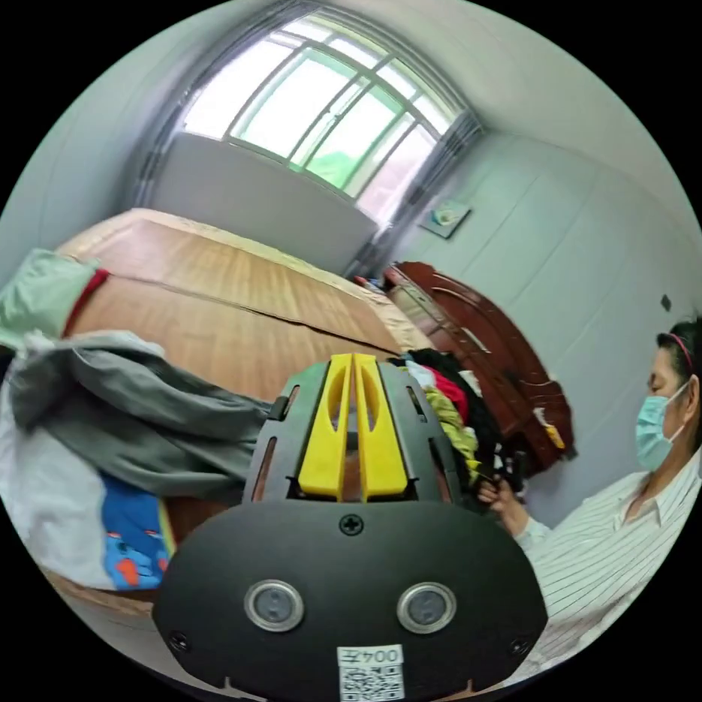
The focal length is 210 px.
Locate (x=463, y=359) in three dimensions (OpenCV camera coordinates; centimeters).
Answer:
(88.6, 5.9, 152.6)

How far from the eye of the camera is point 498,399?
1263 mm

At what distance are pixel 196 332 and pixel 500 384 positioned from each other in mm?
1751

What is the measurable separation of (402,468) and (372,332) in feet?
4.310

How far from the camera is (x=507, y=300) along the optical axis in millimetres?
1528

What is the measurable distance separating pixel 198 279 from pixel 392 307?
5.675ft

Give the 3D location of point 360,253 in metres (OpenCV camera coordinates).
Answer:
(0.130, -1.304, 2.661)

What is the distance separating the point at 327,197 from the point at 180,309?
7.198ft

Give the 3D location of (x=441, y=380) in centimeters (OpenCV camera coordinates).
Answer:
(46.7, 14.8, 102.9)

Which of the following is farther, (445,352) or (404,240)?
(404,240)

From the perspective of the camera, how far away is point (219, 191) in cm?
148.4

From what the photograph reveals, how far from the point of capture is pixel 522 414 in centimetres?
113.6

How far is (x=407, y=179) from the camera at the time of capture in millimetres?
2230

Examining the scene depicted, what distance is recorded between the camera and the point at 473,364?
146.9cm

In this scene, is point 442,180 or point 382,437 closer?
point 382,437

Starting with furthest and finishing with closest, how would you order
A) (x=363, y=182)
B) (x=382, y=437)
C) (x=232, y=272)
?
(x=363, y=182), (x=232, y=272), (x=382, y=437)

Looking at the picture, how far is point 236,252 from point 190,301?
2.144 feet

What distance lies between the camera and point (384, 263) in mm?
2800

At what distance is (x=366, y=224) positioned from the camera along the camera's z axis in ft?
7.936

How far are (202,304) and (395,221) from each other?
2679mm

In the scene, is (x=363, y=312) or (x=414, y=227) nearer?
(x=363, y=312)

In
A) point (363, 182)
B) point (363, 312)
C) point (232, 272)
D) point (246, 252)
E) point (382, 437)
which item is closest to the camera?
point (382, 437)

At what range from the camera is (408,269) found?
2.373m
